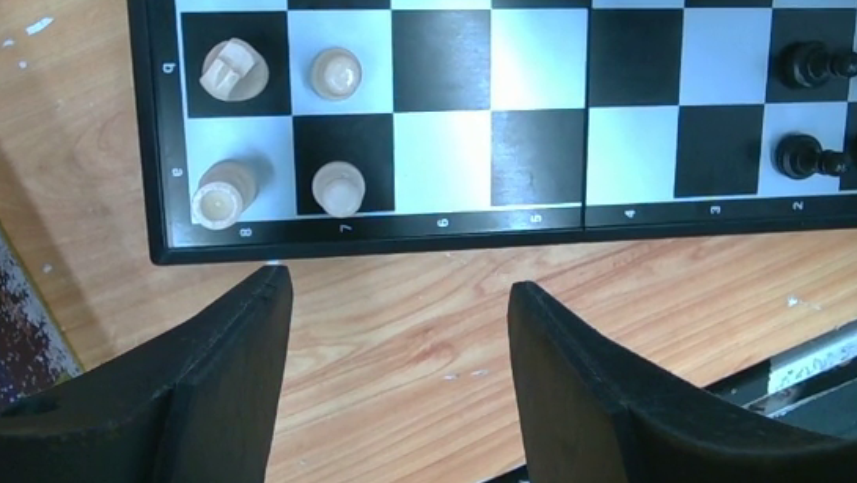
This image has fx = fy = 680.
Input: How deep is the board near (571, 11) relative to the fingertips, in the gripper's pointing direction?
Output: Close to 4.2 inches.
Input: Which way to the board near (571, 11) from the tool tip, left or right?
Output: Right, I think.
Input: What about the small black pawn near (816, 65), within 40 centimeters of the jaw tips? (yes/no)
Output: Yes.
